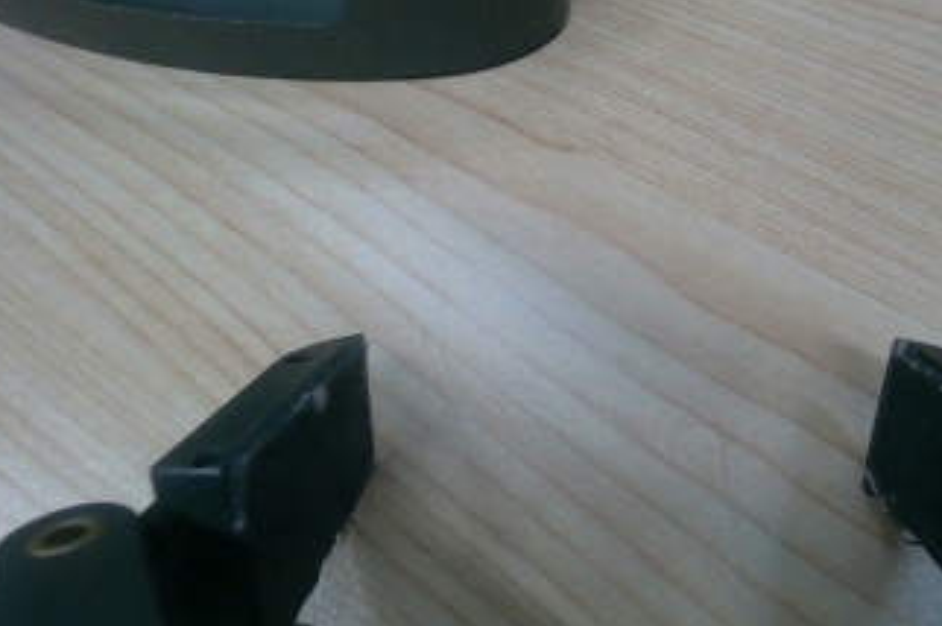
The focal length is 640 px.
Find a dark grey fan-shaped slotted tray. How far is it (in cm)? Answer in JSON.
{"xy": [305, 33], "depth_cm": 18.1}
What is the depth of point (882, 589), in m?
0.123
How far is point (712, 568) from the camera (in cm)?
12.5
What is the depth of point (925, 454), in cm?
9.0
